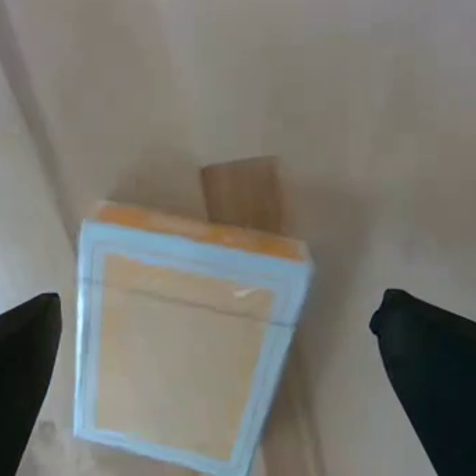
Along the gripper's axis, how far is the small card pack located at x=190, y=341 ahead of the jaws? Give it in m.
Roughly 0.023m.
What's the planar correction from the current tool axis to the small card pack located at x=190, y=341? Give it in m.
Left: 0.006m, then down: 0.024m.
